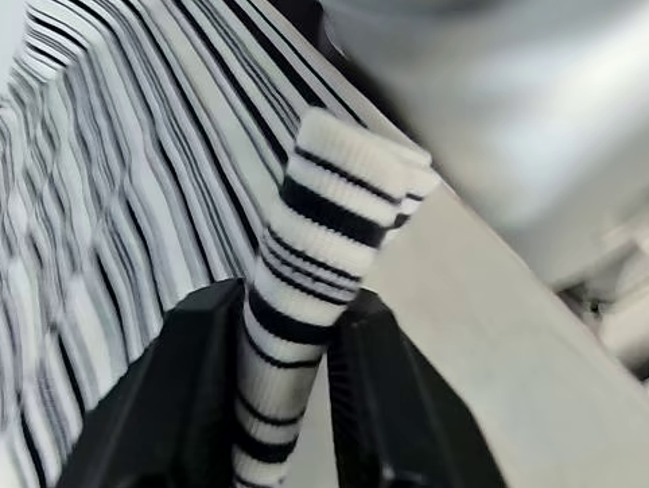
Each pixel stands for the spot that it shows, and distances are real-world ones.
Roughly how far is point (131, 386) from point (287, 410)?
1.14 inches

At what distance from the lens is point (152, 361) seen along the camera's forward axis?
0.060 m

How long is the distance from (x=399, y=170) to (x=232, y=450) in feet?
0.197

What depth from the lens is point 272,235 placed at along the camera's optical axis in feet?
0.232

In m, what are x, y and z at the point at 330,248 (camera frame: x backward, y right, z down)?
(-0.066, 0.001, 0.001)

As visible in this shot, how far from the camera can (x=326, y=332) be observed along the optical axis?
7.1cm

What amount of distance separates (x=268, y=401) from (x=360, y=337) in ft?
0.068

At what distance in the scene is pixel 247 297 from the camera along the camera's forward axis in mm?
79

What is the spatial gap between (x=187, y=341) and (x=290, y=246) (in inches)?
0.92

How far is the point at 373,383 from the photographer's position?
0.060 m

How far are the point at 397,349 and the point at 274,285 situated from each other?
0.077ft

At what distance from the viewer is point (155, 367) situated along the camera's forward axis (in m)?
0.059

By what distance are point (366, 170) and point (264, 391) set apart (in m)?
0.042

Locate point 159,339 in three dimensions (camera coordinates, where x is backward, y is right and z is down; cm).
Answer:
(-6.6, -2.8, 1.6)

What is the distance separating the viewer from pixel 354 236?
0.220ft

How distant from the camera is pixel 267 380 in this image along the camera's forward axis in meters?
0.071

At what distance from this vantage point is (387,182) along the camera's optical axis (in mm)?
66

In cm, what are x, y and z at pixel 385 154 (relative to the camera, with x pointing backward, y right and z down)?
(-6.6, 1.0, -1.4)
